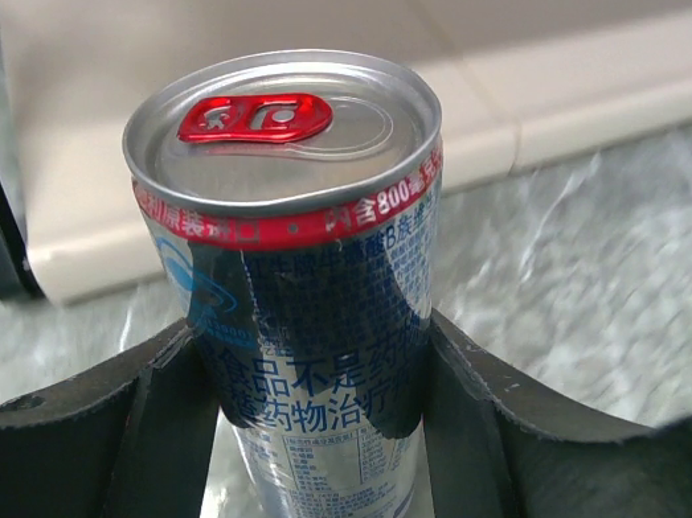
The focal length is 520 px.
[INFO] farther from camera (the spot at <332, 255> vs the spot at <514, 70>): the spot at <514, 70>
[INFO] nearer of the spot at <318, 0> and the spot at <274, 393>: the spot at <274, 393>
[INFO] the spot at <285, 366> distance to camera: 0.09 meters
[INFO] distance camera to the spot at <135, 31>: 0.28 meters
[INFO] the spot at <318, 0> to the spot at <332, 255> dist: 0.28 meters
